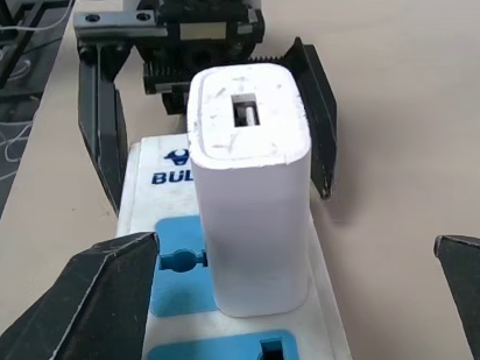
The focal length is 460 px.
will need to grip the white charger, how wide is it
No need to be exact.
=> Probably around 2cm.
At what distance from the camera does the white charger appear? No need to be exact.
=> 10cm or so.
